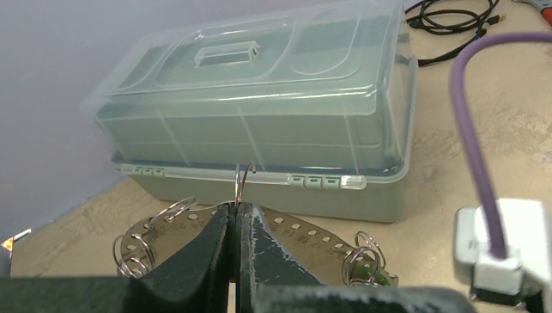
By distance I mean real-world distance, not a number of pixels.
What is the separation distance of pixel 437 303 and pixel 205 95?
0.389 meters

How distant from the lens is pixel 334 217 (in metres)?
0.496

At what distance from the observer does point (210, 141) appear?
0.435 m

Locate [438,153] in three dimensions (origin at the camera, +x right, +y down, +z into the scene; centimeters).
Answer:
(22.5, -0.4, 51.9)

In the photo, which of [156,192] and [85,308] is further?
[156,192]

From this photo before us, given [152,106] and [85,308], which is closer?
[85,308]

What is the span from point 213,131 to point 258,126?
61 mm

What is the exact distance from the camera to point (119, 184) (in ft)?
2.269

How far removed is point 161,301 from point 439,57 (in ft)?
2.274

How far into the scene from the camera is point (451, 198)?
46.8 cm

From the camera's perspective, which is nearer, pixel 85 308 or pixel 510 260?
pixel 85 308

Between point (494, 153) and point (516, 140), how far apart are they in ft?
0.117

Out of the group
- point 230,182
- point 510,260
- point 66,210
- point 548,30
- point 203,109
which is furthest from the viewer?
point 66,210

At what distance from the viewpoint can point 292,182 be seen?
0.415 m

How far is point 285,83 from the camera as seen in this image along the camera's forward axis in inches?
14.58

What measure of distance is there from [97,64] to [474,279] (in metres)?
0.603

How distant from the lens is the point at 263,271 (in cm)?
8.2

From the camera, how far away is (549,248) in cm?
19.4

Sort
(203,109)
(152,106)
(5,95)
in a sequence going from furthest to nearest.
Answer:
(5,95) → (152,106) → (203,109)

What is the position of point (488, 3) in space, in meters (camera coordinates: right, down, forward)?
(0.404, -0.291, 0.707)

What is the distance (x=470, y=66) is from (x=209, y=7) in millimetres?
449

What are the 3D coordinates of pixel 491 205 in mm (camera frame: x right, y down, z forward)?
(108, 25, 189)

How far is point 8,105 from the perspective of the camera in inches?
22.21
